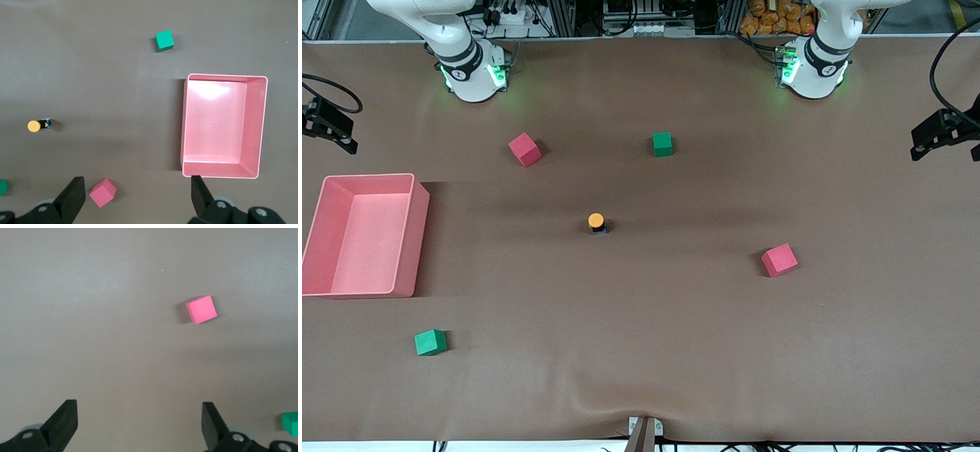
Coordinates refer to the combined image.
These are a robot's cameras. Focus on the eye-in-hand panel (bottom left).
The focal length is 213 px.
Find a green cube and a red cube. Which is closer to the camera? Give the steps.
Green cube: at (295, 424), depth ≈ 61.1 cm
Red cube: at (202, 309), depth ≈ 55.5 cm
Compare the depths: 55.5 < 61.1
Closer: red cube
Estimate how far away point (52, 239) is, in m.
0.59
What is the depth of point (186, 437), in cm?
68.0
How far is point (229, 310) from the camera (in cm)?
61.0
